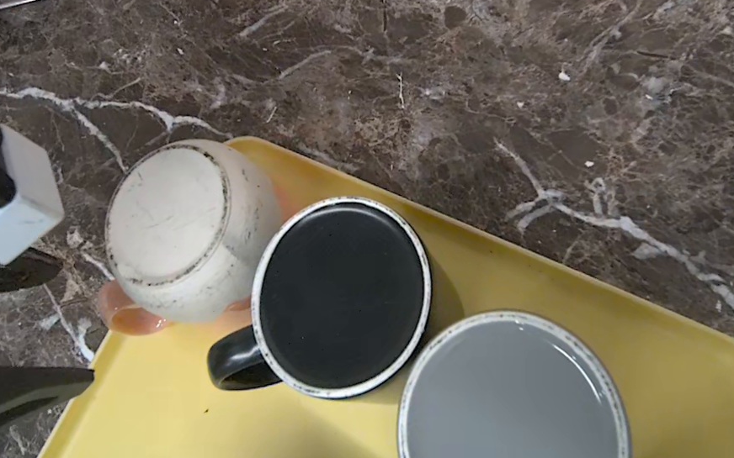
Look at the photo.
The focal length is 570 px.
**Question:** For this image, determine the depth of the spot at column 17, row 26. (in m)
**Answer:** About 0.502 meters.

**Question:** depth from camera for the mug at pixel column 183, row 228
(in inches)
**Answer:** Approximately 10.8 inches.

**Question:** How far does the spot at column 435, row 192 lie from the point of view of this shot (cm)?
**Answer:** 34.5 centimeters.

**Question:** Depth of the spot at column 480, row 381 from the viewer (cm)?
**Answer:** It's about 19.7 centimeters away.

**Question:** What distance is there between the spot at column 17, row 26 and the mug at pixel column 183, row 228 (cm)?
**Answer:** Roughly 36.1 centimeters.

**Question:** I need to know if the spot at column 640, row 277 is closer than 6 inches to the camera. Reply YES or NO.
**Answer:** NO.

